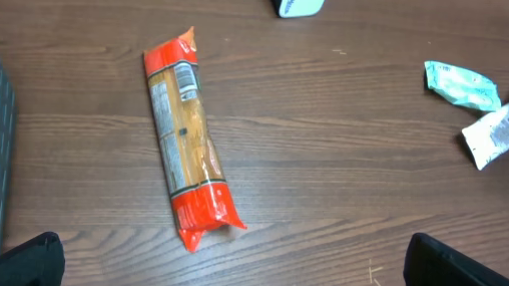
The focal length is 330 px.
So that the arms' paths don't cross, which object should the right-hand arm in the image handle, the teal packet located at (460, 84) or the barcode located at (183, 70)?
The teal packet.
To lose sight of the white tube as quickly as possible by panning, which way should the camera go, right or left?
Left.
If the photo is revealed on screen with a downward wipe, which of the white tube or the teal packet located at (460, 84) shows up first?
The teal packet.
In the camera's image, would moving the barcode straight to the left head it toward the teal packet located at (460, 84)?
No.
In a top-bottom mirrored copy of this photo, which side shows the white tube, right or left?
Right.
Tearing strips off a print of this image starting at its bottom, which of the white tube or the teal packet located at (460, 84) is torn away first?
The white tube.
